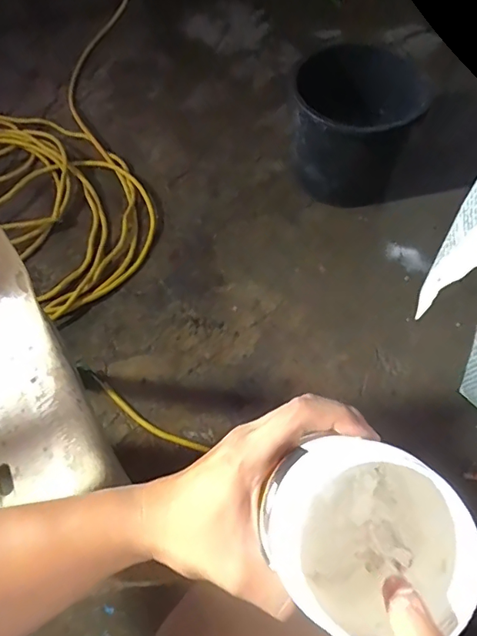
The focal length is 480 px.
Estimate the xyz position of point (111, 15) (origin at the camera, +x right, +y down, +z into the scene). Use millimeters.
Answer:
(-347, -827, 1316)

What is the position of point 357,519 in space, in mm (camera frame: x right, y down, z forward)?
(81, 137, 328)

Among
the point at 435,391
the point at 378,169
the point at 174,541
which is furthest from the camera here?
the point at 378,169

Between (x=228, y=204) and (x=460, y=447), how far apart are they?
64.6cm

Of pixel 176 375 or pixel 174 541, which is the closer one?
pixel 174 541

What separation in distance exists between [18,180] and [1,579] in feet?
3.07

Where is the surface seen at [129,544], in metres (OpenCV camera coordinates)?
(-0.070, 0.146, 0.309)

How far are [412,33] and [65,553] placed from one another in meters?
1.49

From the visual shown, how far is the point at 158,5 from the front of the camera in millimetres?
1353

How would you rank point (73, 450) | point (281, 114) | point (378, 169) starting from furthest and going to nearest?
point (281, 114), point (378, 169), point (73, 450)

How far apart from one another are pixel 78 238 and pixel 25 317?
620mm

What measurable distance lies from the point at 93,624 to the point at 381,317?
2.208 ft

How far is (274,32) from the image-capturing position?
131.0cm

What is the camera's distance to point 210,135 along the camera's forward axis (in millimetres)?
1123

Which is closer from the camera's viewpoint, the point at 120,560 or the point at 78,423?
the point at 120,560

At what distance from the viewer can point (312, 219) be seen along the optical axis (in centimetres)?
100.9

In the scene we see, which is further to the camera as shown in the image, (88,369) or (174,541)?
(88,369)

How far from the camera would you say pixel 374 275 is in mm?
935

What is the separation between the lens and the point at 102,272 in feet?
3.11

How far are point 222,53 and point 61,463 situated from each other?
1.20 m

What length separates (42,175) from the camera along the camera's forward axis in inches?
41.15

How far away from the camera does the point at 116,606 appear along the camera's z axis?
27.23 inches

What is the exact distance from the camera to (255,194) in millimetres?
1048
